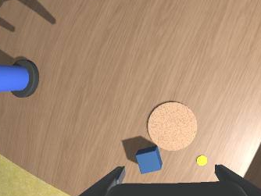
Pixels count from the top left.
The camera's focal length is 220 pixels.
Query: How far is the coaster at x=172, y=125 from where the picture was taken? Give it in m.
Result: Approximately 0.424 m.
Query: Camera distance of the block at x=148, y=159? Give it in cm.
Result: Approximately 40.0 cm.
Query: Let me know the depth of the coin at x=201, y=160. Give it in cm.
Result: Approximately 41.6 cm.
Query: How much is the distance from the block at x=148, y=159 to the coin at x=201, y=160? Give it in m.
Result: Approximately 0.113 m.
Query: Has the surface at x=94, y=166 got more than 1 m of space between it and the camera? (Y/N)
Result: N.
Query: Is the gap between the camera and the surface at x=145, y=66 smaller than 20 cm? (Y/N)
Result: N.
